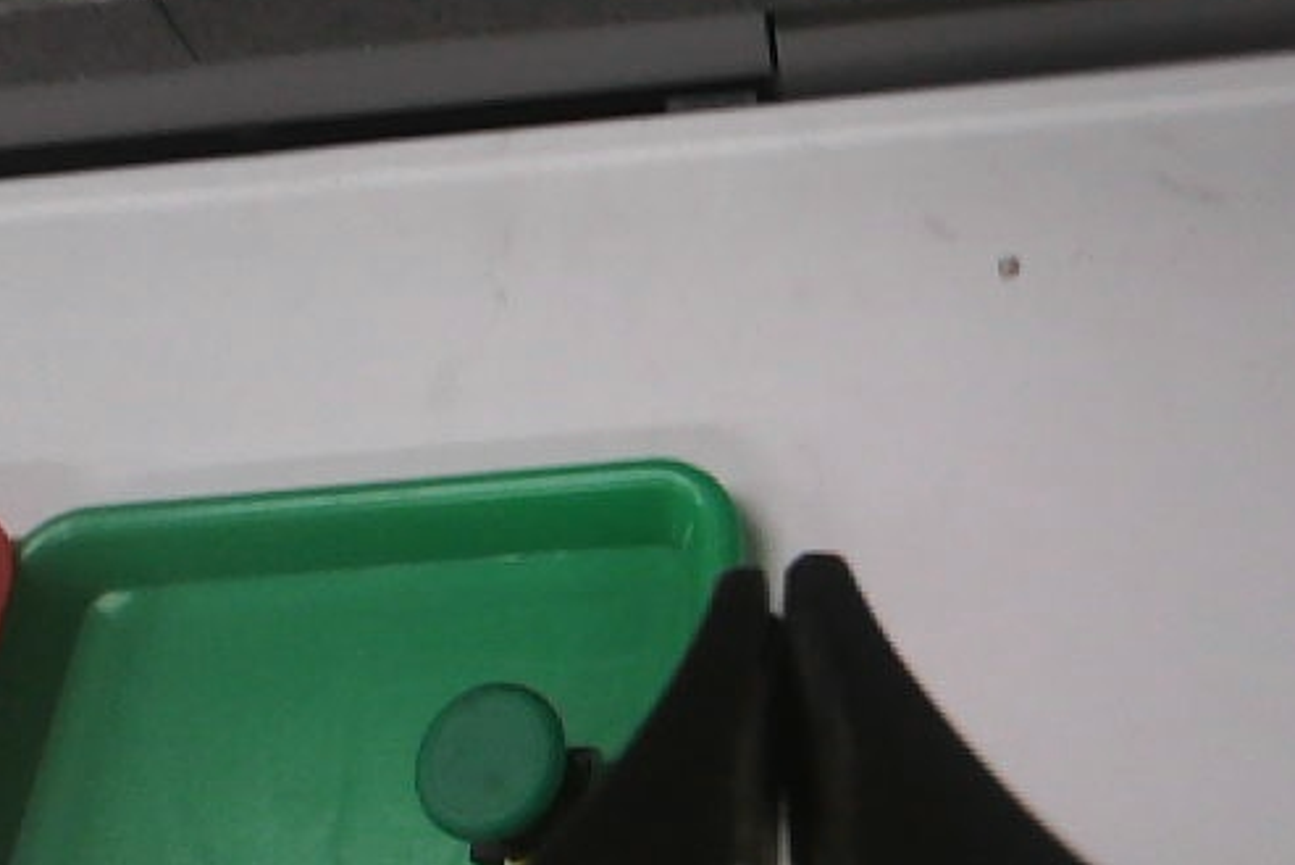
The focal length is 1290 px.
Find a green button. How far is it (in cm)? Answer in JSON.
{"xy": [495, 753], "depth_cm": 32.8}
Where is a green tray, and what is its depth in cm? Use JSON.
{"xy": [185, 792], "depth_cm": 40.8}
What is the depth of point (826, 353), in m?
0.48
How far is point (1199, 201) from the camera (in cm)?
49.8
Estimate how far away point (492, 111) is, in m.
0.56
